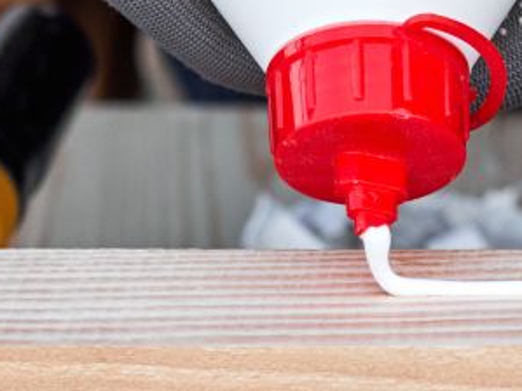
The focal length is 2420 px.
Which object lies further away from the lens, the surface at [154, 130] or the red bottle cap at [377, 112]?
surface at [154, 130]
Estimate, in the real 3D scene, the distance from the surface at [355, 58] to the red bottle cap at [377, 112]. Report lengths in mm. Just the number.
10
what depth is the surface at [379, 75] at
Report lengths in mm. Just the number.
429
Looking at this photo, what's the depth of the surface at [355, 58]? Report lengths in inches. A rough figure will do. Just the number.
17
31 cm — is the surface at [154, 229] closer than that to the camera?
no
